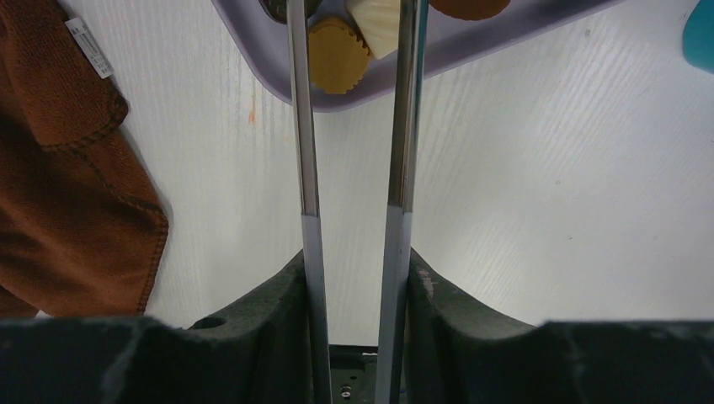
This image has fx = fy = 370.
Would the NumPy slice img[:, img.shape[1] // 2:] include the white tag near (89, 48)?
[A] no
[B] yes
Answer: A
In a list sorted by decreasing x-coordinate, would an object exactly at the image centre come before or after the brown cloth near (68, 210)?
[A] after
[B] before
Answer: B
